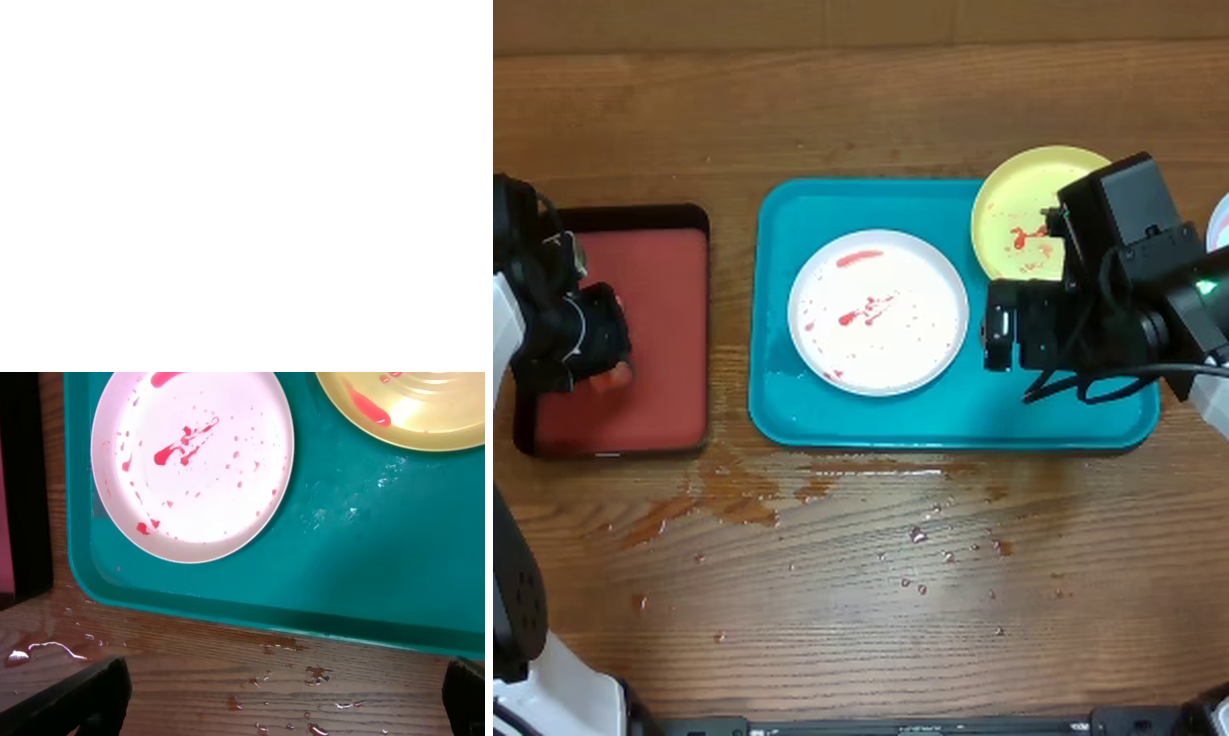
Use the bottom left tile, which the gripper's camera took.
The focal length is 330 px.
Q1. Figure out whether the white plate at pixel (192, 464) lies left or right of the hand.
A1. left

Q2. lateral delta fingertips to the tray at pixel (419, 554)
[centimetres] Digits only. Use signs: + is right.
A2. 10.1

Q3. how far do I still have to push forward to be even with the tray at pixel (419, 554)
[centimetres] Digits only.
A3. 15.4

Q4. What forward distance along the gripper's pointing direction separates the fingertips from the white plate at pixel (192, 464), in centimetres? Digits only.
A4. 21.9

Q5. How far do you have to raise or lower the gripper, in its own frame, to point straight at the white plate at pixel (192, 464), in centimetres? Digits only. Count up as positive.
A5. 2.2

